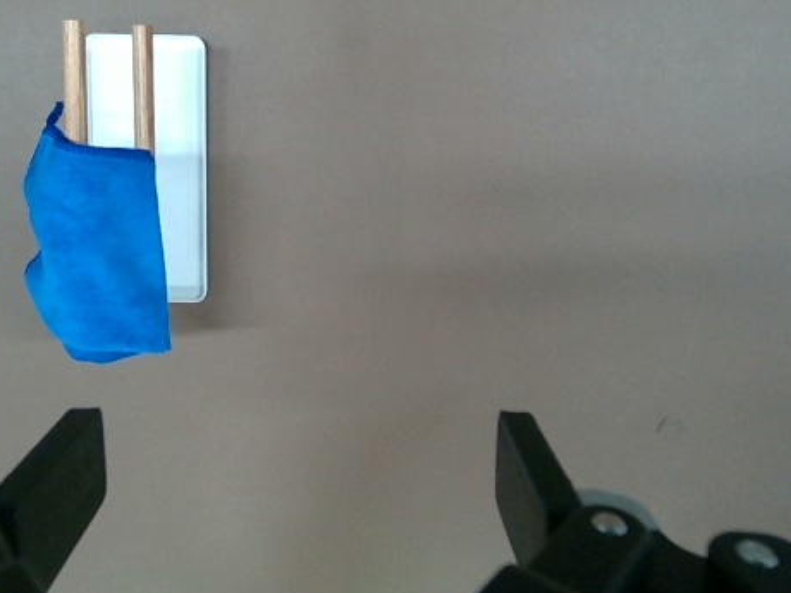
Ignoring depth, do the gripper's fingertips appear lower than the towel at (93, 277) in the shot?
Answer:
Yes.
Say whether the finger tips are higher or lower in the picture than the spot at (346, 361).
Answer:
The finger tips are lower in the picture.
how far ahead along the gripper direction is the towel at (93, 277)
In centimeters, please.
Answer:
I'd say 30.4 centimeters.
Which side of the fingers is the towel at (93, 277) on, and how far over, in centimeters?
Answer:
That's 16.6 centimeters to the left.
